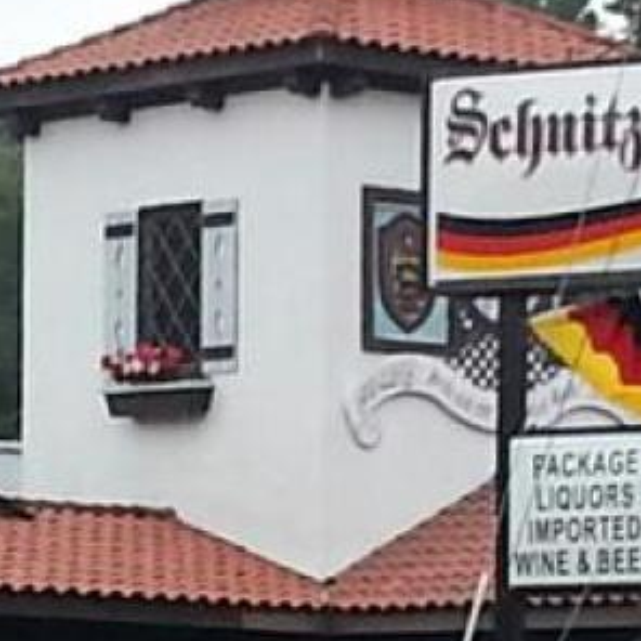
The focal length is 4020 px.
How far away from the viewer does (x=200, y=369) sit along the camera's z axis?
3685 cm

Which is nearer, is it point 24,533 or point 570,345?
point 570,345

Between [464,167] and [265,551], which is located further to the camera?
[265,551]

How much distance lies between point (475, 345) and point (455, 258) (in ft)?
34.3

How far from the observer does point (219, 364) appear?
36.8 metres

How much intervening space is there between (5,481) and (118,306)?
1050 centimetres

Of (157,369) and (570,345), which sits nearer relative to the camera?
(570,345)

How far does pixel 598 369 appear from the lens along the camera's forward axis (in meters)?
26.8

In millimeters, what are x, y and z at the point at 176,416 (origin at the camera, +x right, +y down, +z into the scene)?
(-1330, 889, 37111)

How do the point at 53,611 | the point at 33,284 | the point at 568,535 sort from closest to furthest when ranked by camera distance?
the point at 568,535
the point at 53,611
the point at 33,284

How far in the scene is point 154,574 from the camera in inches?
1346

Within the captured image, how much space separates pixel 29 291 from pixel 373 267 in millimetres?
4223

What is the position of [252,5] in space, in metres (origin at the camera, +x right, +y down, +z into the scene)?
(-0.64, -2.93, 37.62)

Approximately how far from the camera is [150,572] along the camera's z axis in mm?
34212

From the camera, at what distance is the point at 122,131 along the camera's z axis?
37716 mm

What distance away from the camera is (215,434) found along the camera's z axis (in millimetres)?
36732

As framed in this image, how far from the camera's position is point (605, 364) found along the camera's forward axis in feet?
88.0

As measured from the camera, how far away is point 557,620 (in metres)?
32.6

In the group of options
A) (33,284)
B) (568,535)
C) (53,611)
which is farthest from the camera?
(33,284)

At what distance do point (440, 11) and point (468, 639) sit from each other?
8794 millimetres

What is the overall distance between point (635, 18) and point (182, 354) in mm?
34780

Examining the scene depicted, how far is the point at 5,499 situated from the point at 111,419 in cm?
302

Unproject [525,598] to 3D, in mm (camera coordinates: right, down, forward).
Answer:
(1345, 1827, 26364)
